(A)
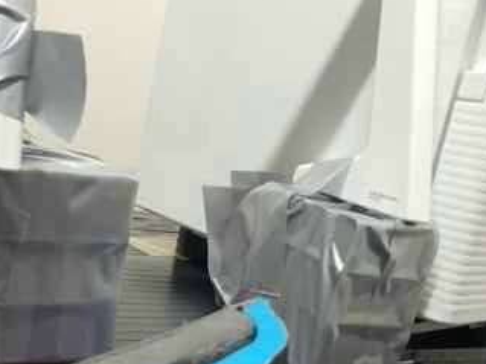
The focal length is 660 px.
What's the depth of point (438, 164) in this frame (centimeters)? 50.2 cm.
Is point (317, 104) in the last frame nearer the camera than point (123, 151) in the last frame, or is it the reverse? Point (317, 104) in the last frame.
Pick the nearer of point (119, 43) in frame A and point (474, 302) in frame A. Point (474, 302) in frame A.
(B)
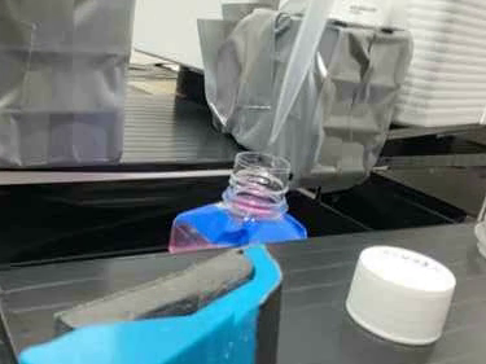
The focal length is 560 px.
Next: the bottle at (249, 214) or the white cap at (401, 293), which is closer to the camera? The white cap.
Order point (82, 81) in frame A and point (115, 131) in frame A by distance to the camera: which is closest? Point (82, 81) in frame A.
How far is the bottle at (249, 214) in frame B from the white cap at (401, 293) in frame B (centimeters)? 11.8 cm.
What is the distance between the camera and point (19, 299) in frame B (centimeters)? 21.3 cm.
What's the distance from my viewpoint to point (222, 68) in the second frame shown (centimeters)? 52.9 cm.
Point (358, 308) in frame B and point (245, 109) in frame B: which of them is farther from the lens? Point (245, 109) in frame B.
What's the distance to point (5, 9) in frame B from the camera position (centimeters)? 31.0 cm.
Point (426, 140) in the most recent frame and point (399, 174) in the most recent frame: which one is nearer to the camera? Point (426, 140) in the most recent frame.
